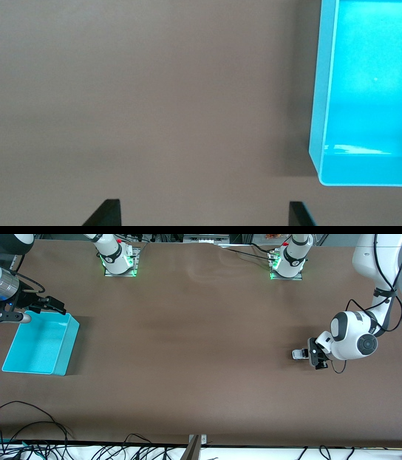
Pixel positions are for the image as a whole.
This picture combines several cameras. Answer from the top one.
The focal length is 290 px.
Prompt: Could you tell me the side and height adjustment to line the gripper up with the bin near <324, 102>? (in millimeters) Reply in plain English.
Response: The move is 167 millimetres to the right and 28 millimetres up.

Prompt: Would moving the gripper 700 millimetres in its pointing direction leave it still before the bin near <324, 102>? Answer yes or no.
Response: no

